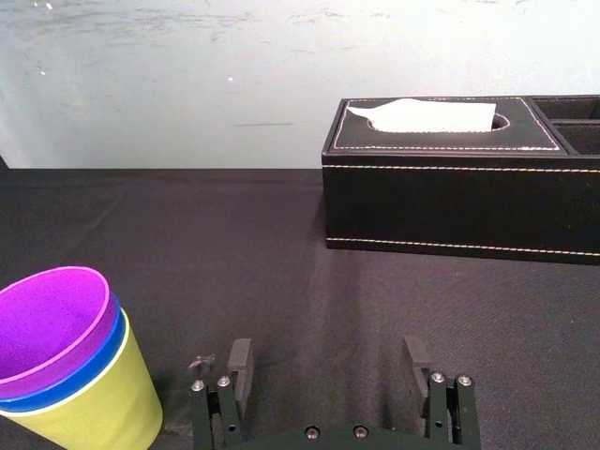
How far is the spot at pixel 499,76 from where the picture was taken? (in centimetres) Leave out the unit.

59

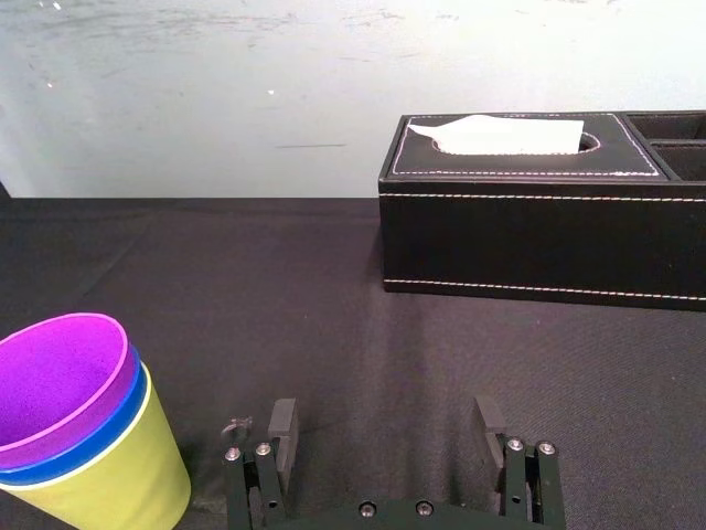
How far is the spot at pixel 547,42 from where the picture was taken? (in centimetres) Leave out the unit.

57

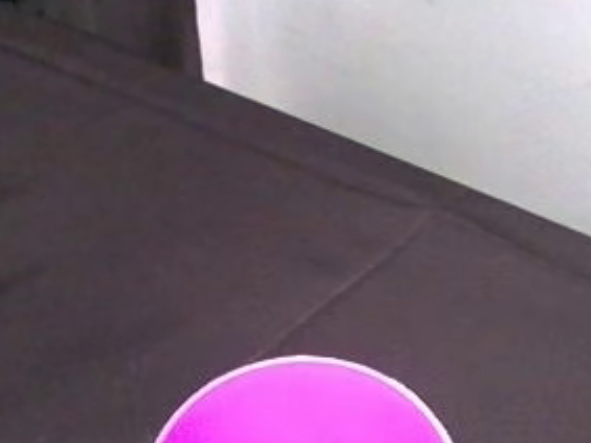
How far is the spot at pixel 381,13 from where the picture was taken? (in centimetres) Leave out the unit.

88

